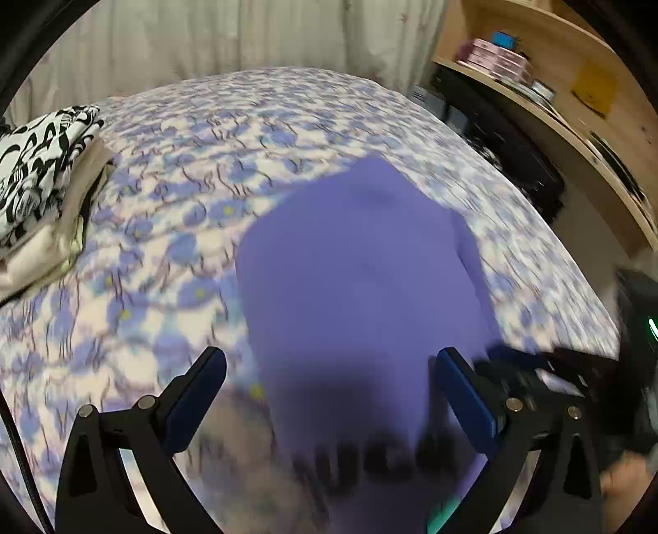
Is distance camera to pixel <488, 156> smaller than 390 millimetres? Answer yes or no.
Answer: No.
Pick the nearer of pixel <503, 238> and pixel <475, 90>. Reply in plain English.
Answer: In this photo, of pixel <503, 238> and pixel <475, 90>, the one closer to the camera is pixel <503, 238>.
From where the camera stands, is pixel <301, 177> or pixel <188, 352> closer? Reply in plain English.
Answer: Comparing how far pixel <301, 177> and pixel <188, 352> are from the camera, the nearer is pixel <188, 352>.
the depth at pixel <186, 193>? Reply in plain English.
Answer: In this image, the depth of pixel <186, 193> is roughly 294 millimetres.
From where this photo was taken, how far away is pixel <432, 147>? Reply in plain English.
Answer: Relative to the camera, pixel <432, 147> sits at a depth of 522 millimetres.
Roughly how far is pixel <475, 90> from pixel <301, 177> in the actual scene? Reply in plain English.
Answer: Taking depth into account, pixel <475, 90> and pixel <301, 177> are 977 millimetres apart.
